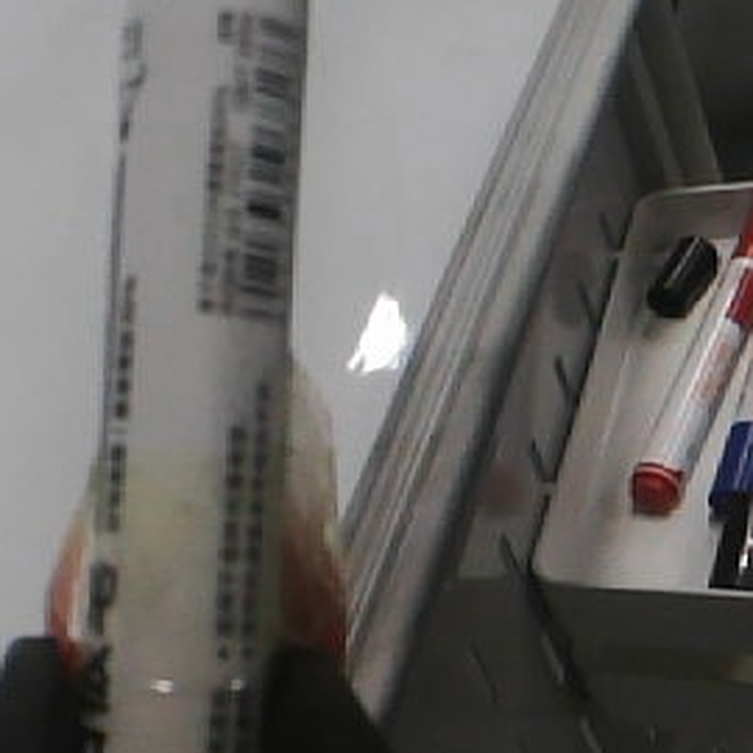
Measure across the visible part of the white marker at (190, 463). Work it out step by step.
True span ≈ 1.3 cm
Opposite edges: (98, 456), (279, 471)
Span in the image = √((279 − 98)² + (471 − 456)²) = 182 px
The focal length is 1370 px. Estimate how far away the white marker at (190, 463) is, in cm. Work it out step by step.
Depth = focal length × true span ÷ span in the image = 1370 × 1.3 ÷ 182 = 9.8 cm
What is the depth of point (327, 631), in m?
0.12
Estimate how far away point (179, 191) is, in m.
0.10
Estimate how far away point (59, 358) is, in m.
0.26
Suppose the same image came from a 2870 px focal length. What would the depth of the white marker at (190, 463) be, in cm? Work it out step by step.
Depth = focal length × true span ÷ span in the image = 2870 × 1.3 ÷ 182 = 20.5 cm
